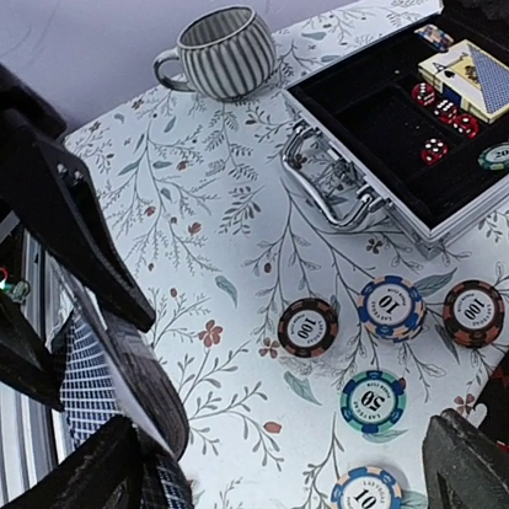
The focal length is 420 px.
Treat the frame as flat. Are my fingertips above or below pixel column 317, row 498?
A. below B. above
B.
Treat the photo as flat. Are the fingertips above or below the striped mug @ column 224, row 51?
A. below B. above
A.
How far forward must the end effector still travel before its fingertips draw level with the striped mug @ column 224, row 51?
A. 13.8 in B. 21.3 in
A.
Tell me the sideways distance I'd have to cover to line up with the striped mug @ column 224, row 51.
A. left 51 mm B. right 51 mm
A.
